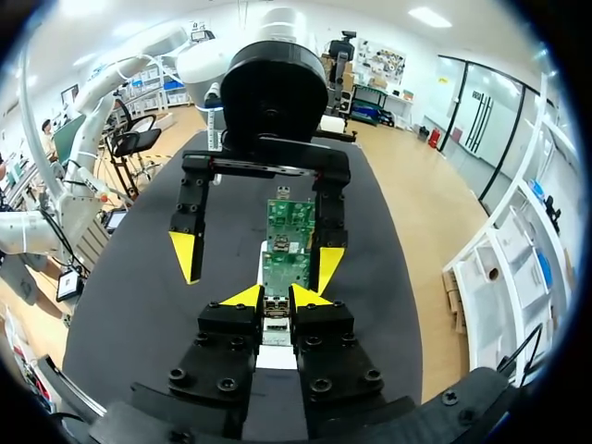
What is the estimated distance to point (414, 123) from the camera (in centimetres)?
344.3

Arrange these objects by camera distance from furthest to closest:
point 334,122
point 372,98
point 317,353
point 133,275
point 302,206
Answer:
1. point 372,98
2. point 334,122
3. point 133,275
4. point 302,206
5. point 317,353

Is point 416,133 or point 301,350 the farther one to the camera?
point 416,133

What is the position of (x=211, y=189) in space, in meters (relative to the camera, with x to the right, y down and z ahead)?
(-0.186, -0.070, 0.473)

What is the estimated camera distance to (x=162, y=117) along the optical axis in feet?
8.27

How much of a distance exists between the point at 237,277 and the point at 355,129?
10.911ft

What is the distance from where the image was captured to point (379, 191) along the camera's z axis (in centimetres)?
50.5

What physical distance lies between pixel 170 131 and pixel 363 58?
152.72 inches

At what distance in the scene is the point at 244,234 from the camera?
0.38 meters

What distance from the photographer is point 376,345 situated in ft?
0.77

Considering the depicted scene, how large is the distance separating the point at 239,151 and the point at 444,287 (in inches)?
66.20

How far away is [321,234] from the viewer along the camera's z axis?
13.5 centimetres

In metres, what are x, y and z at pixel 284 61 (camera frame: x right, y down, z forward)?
(0.000, -0.078, 0.076)

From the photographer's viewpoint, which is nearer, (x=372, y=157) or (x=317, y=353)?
(x=317, y=353)

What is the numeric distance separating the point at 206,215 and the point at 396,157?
9.027 feet

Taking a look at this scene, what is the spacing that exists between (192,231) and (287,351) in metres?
0.22

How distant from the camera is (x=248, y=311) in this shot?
0.08 meters

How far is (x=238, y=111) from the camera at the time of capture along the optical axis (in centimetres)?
11.0

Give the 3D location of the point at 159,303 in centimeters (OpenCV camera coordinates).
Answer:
(-21.4, 15.0, 26.1)

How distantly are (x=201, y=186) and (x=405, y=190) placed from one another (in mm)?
2221

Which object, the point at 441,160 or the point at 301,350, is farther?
the point at 441,160

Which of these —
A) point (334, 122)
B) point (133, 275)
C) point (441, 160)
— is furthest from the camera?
point (441, 160)

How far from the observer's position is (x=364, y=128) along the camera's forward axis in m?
3.06
